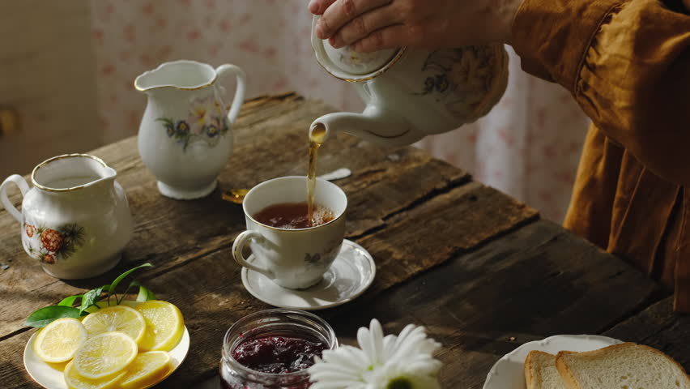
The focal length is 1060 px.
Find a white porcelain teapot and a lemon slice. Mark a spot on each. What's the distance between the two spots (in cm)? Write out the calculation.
White porcelain teapot: pixel (412, 89), depth: about 107.0 cm
Lemon slice: pixel (116, 322), depth: about 100.5 cm
Offset across the image: about 36.4 cm
Depth offset = 107.0 - 100.5 = 6.5 cm
Total distance = sqrt(offset across the image^2 + depth offset^2) = sqrt(36.4^2 + 6.5^2) = 37.0 cm
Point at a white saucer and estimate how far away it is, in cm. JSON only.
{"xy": [326, 289], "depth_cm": 109.4}
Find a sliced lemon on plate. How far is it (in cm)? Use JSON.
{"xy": [105, 355], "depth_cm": 95.8}
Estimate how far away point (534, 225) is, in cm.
120.4
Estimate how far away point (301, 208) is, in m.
1.131
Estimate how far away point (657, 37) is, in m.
0.931
